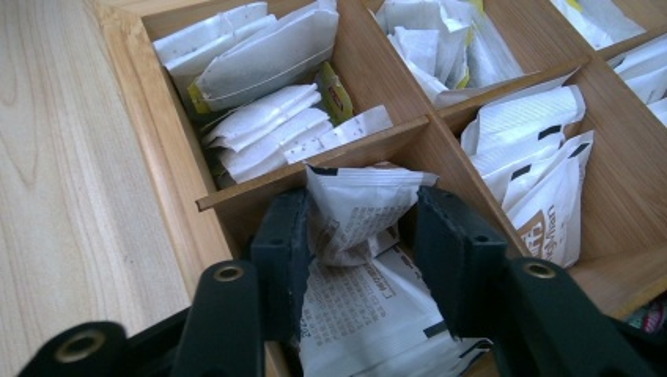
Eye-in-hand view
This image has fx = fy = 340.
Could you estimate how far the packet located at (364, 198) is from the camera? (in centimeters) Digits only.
8.9
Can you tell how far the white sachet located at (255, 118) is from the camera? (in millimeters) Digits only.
121
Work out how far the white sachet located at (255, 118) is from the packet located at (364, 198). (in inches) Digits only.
2.2
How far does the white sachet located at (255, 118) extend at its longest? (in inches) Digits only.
1.7
